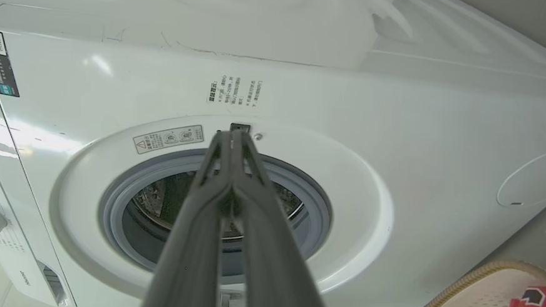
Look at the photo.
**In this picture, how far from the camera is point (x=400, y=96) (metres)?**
0.313 metres.

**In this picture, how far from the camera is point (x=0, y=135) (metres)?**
0.289 metres.

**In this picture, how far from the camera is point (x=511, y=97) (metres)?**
0.335 metres.

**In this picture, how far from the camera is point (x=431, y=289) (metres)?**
0.645 metres.

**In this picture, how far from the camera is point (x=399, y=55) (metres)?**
0.344 metres.

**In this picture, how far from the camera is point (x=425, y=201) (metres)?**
0.436 metres.

